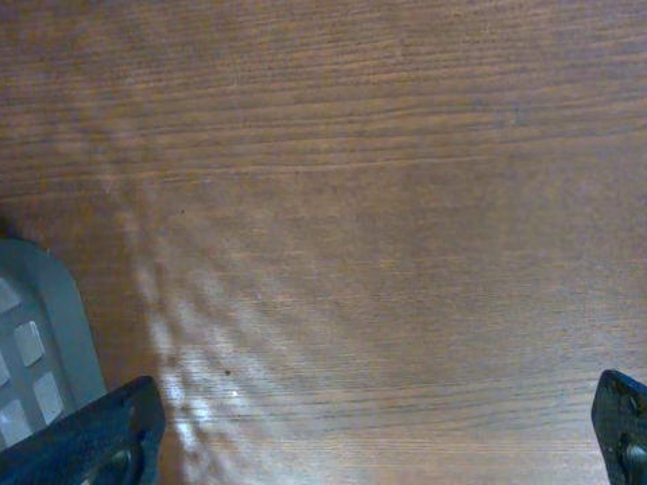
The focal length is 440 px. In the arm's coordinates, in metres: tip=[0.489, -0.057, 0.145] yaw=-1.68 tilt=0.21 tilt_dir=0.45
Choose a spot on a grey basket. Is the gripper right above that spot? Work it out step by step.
Grey basket: pixel (24, 375)
Spot straight below the gripper: (411, 230)
Offset right in the image ≈ -0.193 m
Offset up in the image ≈ -0.069 m
Image right, in the arm's axes = (cos(yaw), sin(yaw)) = (cos(-1.68), sin(-1.68)) = (-0.109, -0.994)
Image up, in the arm's axes = (-sin(yaw), cos(yaw)) = (0.994, -0.109)
Move = offset right × image right + offset up × image up = -0.193 × (-0.109, -0.994) + (-0.069) × (0.994, -0.109) = (-0.048, 0.199) m
Target = tip + move = (0.489, -0.057) + (-0.048, 0.199) = (0.441, 0.142) m
Distance to move = √((-0.048)² + 0.199²) = 0.205 m
Lined up (within 0.02 m)? 0.205 ≥ 0.02, so no
